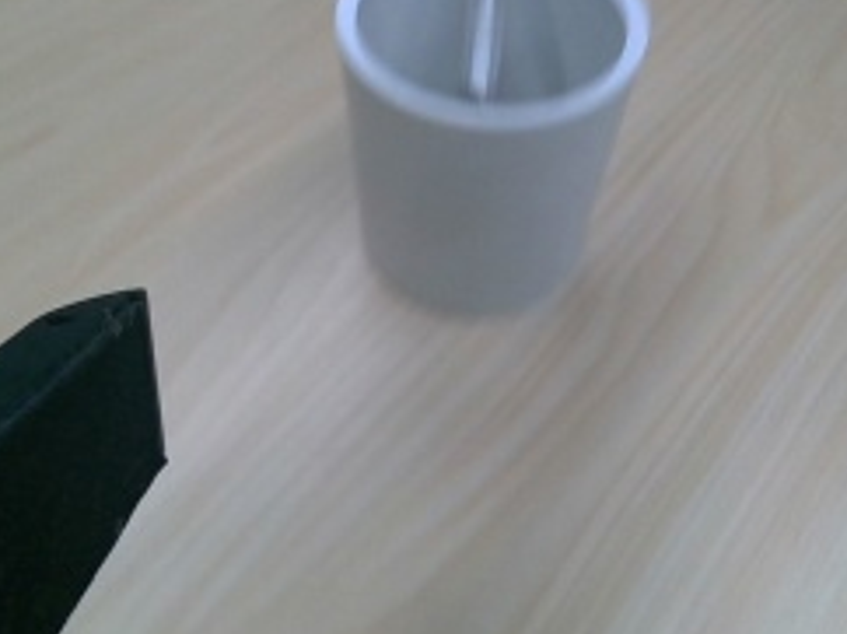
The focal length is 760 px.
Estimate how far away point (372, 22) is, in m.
0.229
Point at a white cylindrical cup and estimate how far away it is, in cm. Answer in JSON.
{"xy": [481, 173], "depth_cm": 20.4}
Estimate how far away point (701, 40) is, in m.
0.351
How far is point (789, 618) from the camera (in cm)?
21.4
